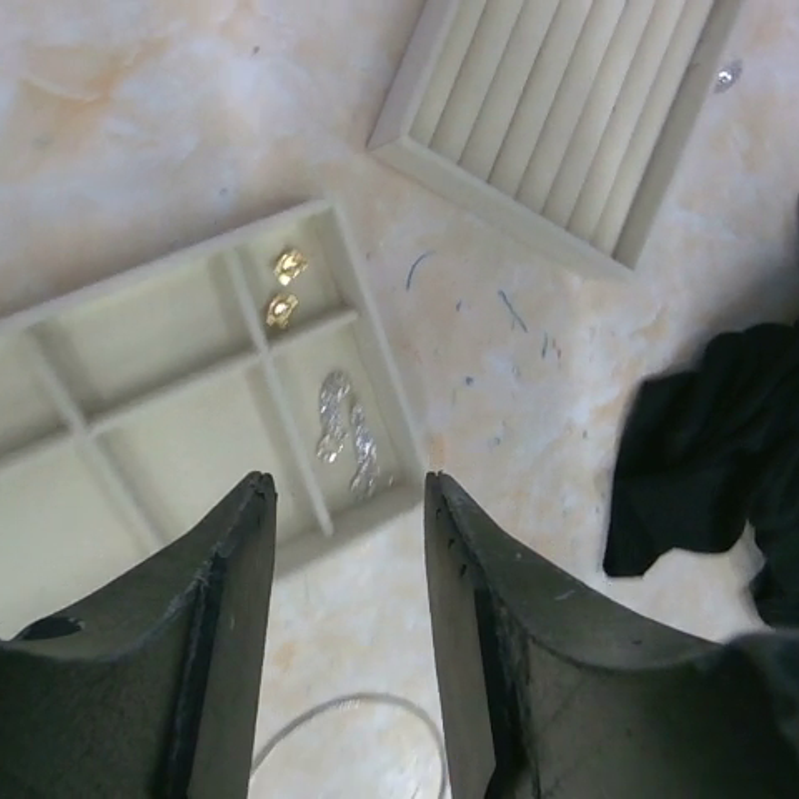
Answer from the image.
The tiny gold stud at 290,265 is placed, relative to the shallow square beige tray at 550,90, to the left in this shot.
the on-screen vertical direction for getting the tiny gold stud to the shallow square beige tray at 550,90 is up
